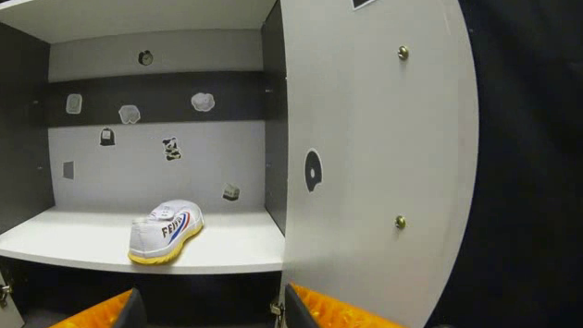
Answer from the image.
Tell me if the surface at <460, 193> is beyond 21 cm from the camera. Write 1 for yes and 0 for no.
0

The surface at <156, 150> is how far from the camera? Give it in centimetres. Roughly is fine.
58 cm.

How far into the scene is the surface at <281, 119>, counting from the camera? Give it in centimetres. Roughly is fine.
48 cm.

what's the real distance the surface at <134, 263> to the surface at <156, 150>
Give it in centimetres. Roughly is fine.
31 cm.

